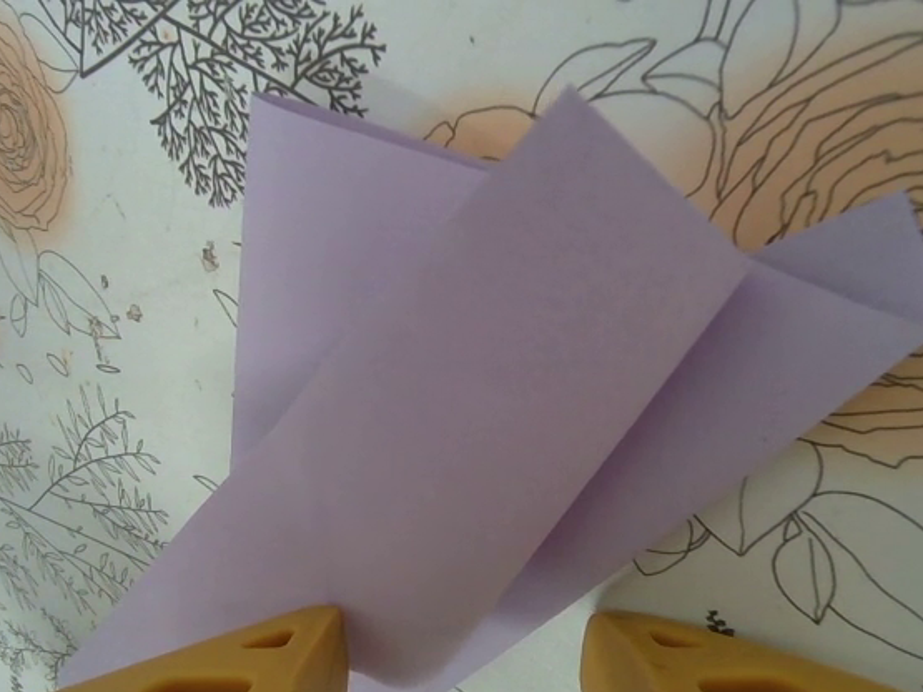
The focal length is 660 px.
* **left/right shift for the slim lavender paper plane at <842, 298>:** 34 millimetres to the right
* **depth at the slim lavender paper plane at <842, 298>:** 60 millimetres
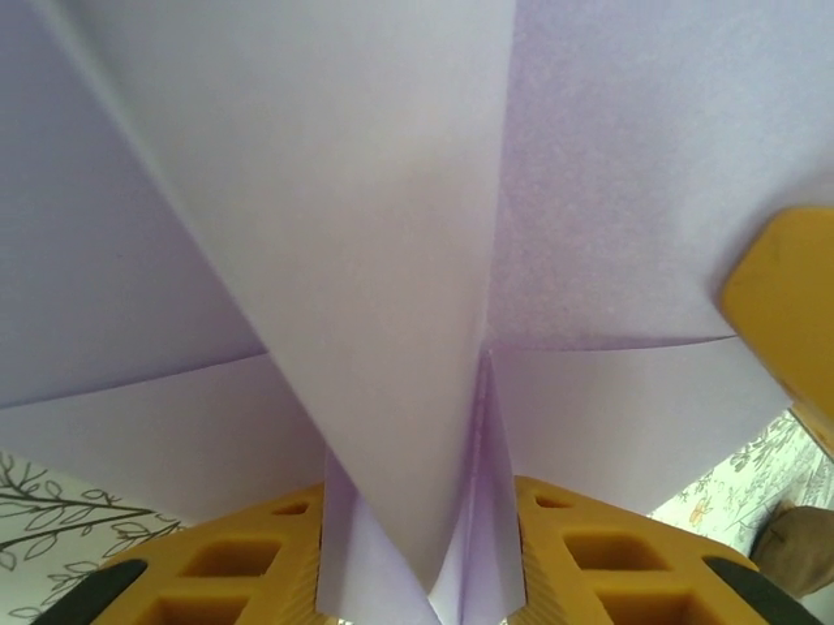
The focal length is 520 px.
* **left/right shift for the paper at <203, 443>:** 38 millimetres to the left
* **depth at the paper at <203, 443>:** 88 millimetres
